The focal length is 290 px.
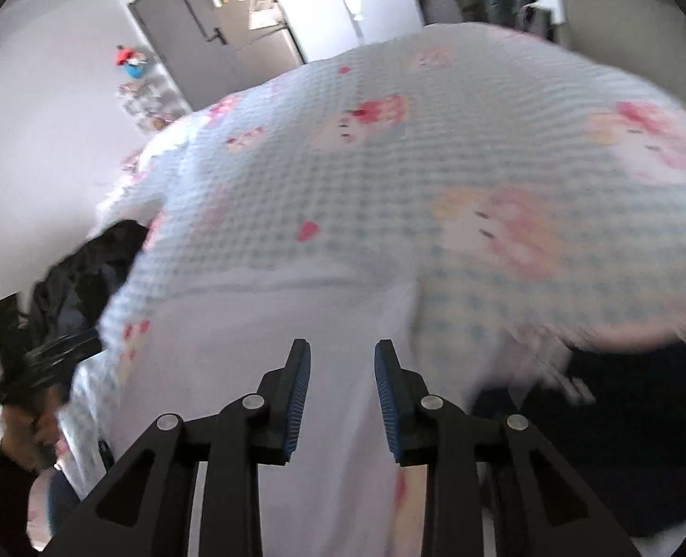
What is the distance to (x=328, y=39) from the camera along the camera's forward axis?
136.3cm

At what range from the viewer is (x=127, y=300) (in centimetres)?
46.5

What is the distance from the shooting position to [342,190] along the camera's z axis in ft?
1.345

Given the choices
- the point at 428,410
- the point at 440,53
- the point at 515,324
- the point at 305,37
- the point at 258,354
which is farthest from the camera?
the point at 305,37

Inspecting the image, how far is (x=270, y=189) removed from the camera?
0.486m

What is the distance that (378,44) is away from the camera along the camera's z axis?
0.686m

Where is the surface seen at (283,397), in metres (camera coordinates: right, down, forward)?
(-0.019, 0.037, 0.085)

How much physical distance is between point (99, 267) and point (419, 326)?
674 millimetres

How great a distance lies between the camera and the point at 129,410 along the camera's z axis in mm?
301

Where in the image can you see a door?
(187, 31)

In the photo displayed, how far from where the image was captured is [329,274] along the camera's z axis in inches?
12.81

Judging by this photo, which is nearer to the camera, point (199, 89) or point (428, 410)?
point (428, 410)

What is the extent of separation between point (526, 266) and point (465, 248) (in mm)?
68

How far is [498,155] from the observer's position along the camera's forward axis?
0.336m

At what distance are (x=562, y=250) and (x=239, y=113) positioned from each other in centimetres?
95.1

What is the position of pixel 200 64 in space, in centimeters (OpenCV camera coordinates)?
(-137.7, -206.9, 197.9)

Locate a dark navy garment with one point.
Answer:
[622, 437]

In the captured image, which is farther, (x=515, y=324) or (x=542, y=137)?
(x=542, y=137)

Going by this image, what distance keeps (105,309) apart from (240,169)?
0.448 meters
